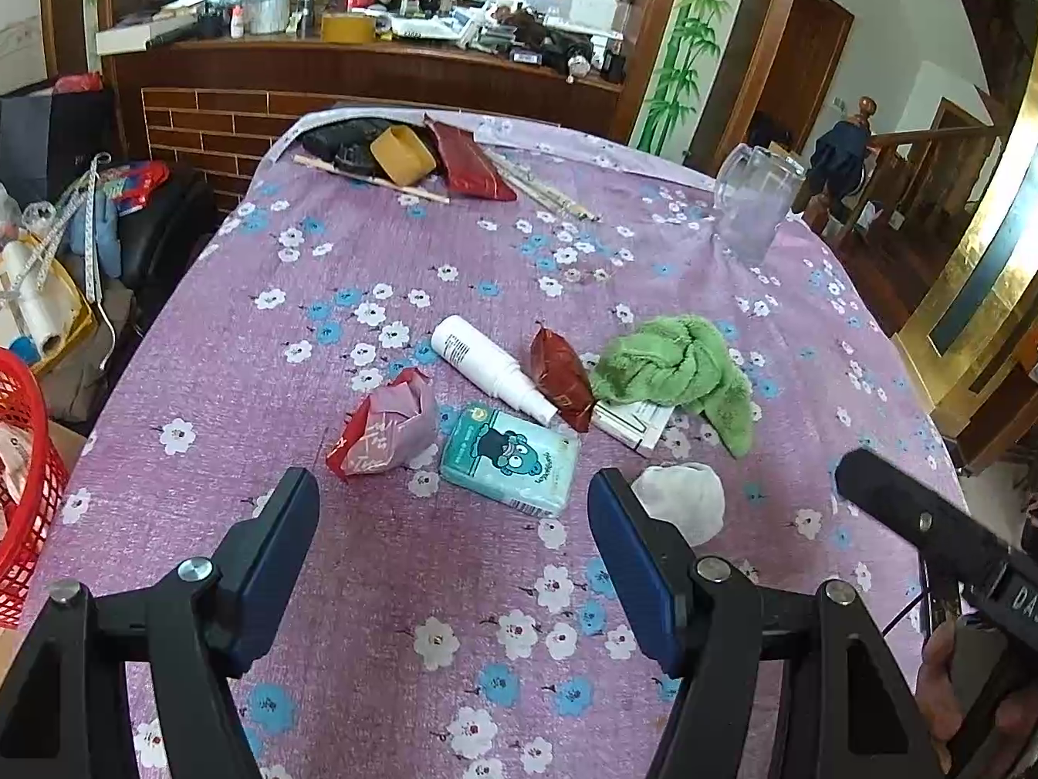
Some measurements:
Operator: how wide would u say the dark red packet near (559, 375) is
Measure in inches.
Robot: 1.2 in.
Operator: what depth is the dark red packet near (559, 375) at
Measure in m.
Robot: 0.289 m.
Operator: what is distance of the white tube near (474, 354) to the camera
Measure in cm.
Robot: 31.2 cm.
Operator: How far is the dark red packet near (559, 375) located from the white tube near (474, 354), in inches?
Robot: 2.3 in.
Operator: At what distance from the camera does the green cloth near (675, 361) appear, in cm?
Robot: 29.4 cm.
